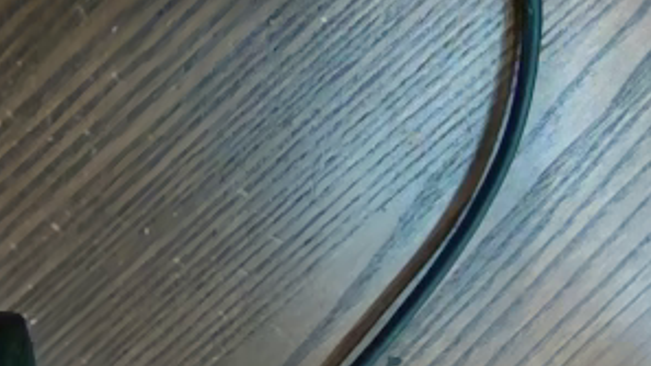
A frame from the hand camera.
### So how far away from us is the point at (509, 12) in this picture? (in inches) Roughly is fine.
about 6 in

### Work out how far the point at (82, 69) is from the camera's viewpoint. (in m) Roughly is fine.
about 0.14 m

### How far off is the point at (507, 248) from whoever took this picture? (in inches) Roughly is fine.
about 7 in

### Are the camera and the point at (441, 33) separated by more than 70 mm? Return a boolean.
true

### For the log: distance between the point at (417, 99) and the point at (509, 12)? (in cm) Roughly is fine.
about 3 cm

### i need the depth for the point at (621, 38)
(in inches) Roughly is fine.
about 6 in

